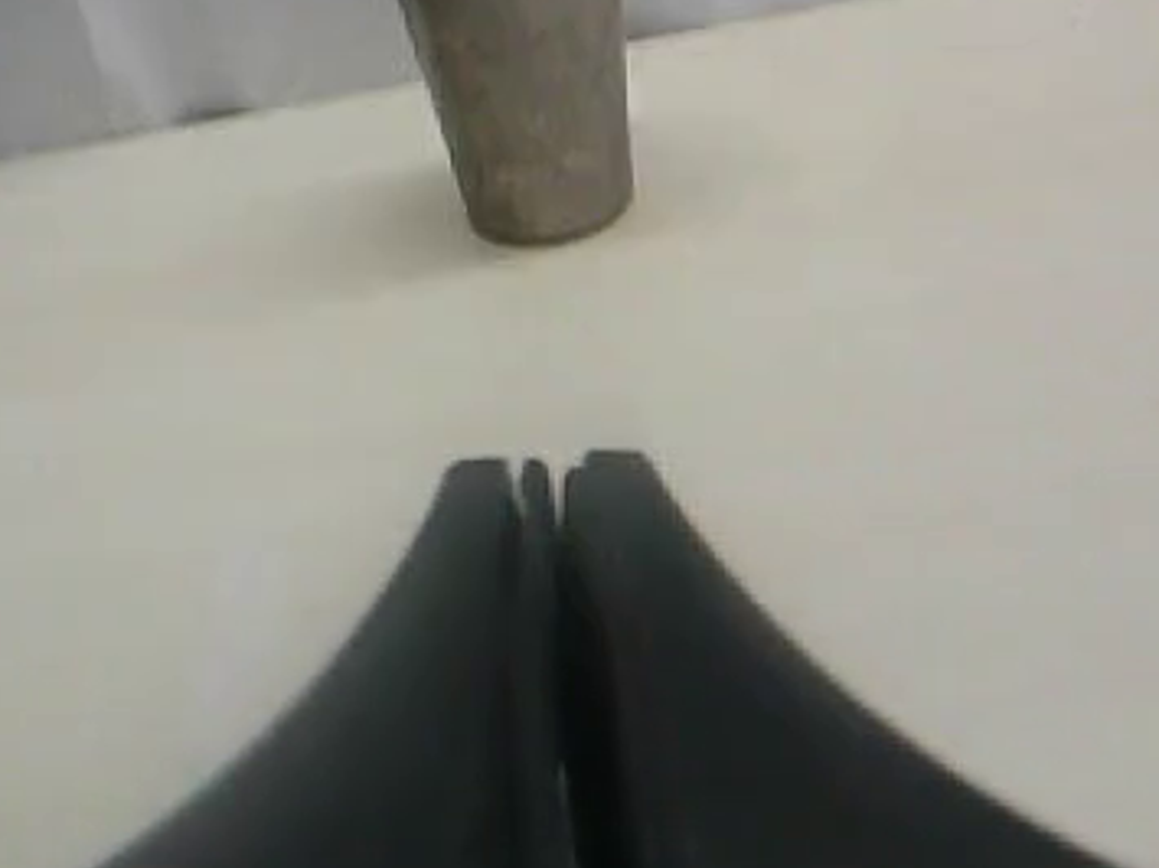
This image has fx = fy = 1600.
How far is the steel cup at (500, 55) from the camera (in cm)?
52.0
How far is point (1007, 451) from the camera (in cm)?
41.8
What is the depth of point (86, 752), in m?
0.368
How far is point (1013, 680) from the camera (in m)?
0.352
